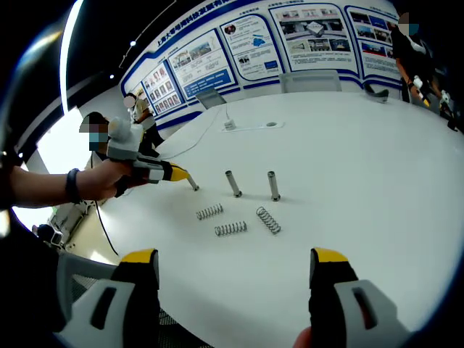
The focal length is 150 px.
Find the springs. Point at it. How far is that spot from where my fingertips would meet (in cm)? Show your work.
Where the fingertips would meet: at (239, 249), depth ~ 12.5 cm
Springs: at (230, 229), depth ~ 23.9 cm
Forward = object depth - fingertip depth = 23.9 - 12.5 = 11.4 cm
Right of the fingertips ~ -1.1 cm
Down from the fingertips ~ 2.0 cm
Distance = sqrt(forward**2 + right**2 + down**2) = sqrt(11.4**2 + (-1.1)**2 + 2.0**2) = 11.6 cm
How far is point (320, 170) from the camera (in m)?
0.28
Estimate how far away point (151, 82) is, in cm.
250.6
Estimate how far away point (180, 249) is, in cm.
24.1
